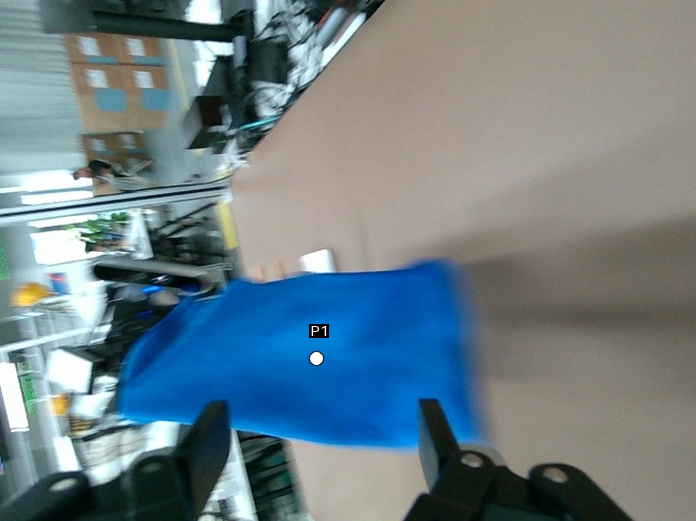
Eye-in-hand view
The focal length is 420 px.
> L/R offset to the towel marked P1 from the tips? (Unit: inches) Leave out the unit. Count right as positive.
-0.5
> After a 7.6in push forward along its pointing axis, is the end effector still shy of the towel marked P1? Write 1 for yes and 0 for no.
0
